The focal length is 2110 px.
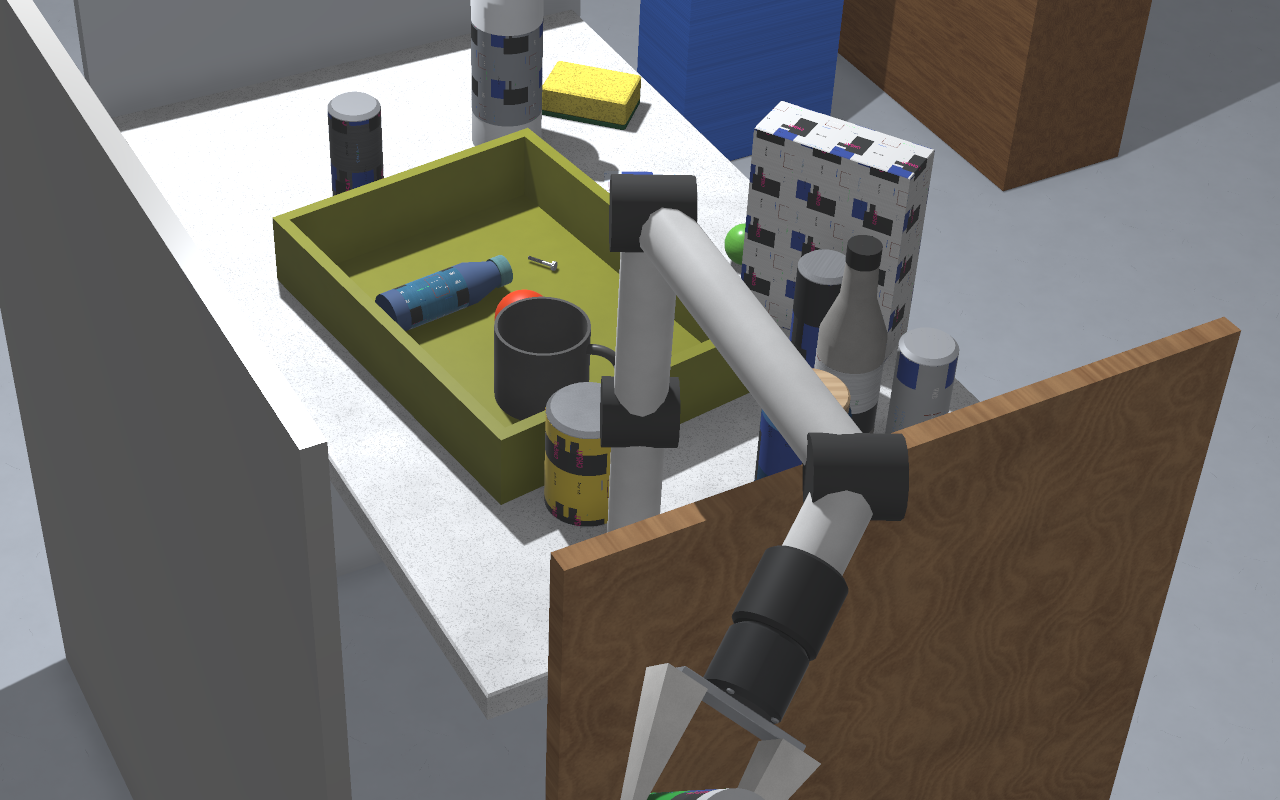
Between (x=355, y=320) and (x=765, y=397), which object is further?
(x=355, y=320)

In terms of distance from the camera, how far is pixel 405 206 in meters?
2.135

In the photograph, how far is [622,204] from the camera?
58.74 inches

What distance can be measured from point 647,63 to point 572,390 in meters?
1.984

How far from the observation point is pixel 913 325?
3.414 metres

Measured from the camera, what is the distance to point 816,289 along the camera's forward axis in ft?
6.296

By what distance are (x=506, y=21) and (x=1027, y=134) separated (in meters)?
1.691

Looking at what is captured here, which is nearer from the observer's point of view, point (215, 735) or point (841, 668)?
point (841, 668)

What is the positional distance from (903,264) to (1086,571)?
37.1 cm

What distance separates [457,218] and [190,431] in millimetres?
559

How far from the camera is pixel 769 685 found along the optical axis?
127.4cm

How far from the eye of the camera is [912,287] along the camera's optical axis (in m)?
2.036

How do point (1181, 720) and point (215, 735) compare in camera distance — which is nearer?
point (215, 735)

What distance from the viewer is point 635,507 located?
5.590 feet

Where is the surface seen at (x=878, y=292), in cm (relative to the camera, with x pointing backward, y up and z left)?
(-199.0, 10.1, -22.5)

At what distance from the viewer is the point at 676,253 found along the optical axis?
1.469 metres

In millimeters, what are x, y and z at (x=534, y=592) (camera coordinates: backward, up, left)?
(-1777, -162, 89)
